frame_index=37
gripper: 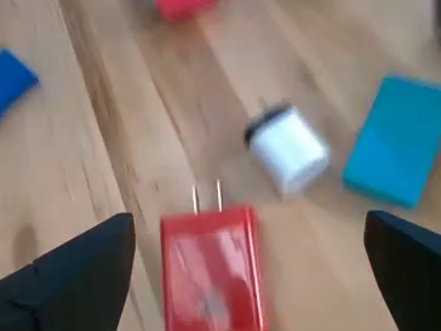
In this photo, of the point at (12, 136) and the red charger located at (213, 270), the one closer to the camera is the red charger located at (213, 270).
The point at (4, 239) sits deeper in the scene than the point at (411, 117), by 49 mm.
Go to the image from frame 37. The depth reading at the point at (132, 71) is 264 mm.
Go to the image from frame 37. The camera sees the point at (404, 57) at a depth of 220 mm.
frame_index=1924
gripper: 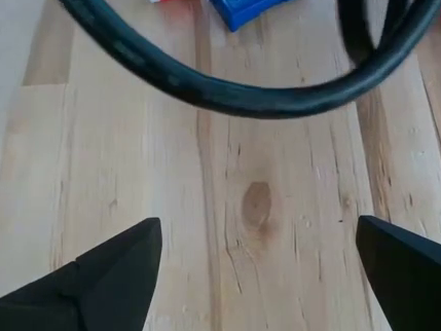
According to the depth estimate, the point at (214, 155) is 201 mm from the camera.
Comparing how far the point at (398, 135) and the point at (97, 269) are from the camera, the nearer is the point at (97, 269).
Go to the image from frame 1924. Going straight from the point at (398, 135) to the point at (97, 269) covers 187 mm.
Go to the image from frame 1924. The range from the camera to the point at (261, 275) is 179 mm.
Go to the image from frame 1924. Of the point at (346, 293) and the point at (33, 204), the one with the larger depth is the point at (33, 204).
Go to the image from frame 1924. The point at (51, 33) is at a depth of 236 mm.
